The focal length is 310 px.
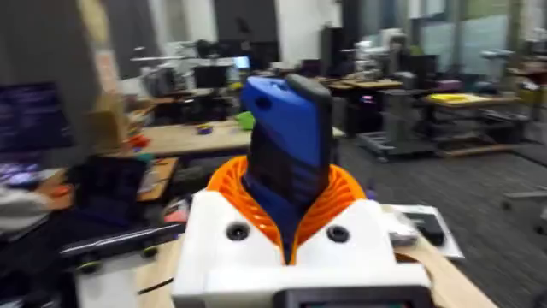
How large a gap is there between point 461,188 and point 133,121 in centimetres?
306.9

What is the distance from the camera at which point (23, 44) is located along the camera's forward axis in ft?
5.91

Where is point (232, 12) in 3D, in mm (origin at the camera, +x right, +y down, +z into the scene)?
(-785, -2383, 5430)

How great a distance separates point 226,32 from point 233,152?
3.96 meters

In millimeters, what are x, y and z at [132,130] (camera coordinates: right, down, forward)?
(-1244, -164, 2695)

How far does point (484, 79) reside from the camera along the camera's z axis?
447.5 centimetres

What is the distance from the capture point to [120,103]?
2341 millimetres

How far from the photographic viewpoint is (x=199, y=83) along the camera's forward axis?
4749 mm

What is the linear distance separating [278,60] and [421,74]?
8.466ft

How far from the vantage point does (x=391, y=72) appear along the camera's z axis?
14.749 feet

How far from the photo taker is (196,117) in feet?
11.00

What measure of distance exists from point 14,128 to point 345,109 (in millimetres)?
3876

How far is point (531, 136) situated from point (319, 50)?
3539mm

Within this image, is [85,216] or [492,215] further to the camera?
[492,215]

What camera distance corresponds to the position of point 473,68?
4658mm

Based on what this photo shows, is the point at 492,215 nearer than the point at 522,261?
No

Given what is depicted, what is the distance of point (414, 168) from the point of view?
338.4 centimetres

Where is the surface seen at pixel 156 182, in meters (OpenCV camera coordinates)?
(-0.608, 0.168, 1.580)

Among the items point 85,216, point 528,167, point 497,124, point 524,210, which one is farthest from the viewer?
point 497,124

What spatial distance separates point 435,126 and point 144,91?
397.8 centimetres

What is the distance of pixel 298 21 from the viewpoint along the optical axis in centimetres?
568.8

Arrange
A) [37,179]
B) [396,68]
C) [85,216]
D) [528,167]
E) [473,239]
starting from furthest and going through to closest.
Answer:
[396,68] > [528,167] > [473,239] > [37,179] > [85,216]

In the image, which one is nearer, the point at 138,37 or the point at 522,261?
the point at 522,261
